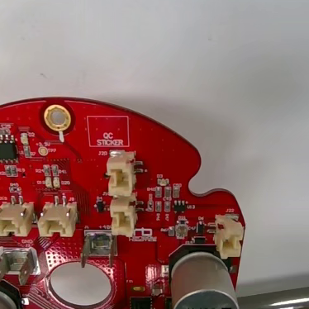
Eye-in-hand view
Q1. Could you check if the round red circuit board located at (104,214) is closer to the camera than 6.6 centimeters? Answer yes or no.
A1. No.

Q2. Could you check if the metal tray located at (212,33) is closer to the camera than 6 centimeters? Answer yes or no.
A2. No.

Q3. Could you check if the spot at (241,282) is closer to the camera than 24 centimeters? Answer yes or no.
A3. Yes.

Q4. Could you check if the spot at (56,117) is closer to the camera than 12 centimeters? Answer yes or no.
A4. Yes.

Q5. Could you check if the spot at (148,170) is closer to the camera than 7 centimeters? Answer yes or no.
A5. No.

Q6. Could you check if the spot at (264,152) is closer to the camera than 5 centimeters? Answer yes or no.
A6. No.

